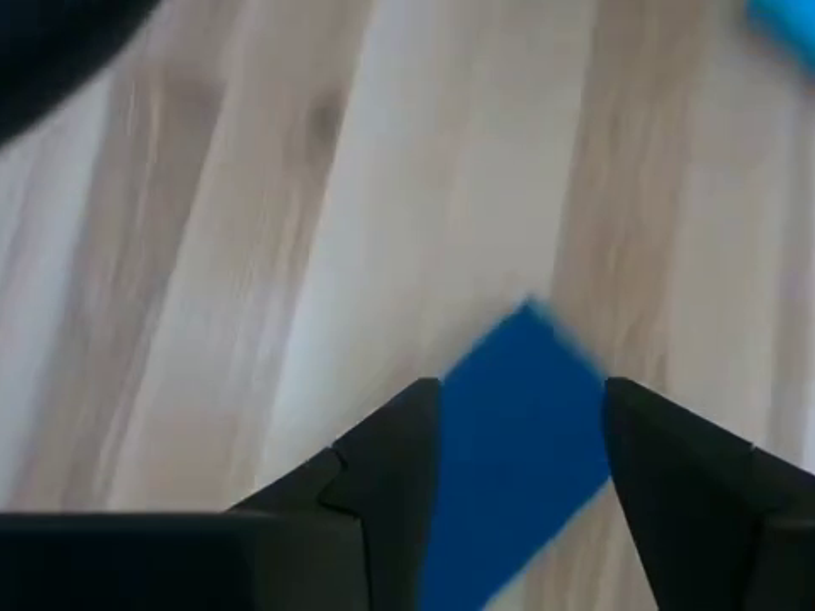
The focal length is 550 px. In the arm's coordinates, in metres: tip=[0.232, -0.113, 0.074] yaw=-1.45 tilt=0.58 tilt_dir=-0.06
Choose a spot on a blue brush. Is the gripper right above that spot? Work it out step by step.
Blue brush: pixel (523, 459)
Spot straight below the gripper: (479, 418)
Gap right in the picture ≈ 0.015 m
Gap up in the picture ≈ -0.014 m
Picture right, in the arm's axes = (cos(yaw), sin(yaw)) = (cos(-1.45), sin(-1.45)) = (0.121, -0.993)
Picture up, in the arm's axes = (-sin(yaw), cos(yaw)) = (0.993, 0.121)
Move = gap right × picture right + gap up × picture up = 0.015 × (0.121, -0.993) + (-0.014) × (0.993, 0.121) = (-0.012, -0.017) m
New position = tip + move = (0.232, -0.113) + (-0.012, -0.017) = (0.220, -0.130) m
Distance to move = √((-0.012)² + (-0.017)²) = 0.021 m
Lined up (within 0.02 m)? 0.021 ≥ 0.02, so no
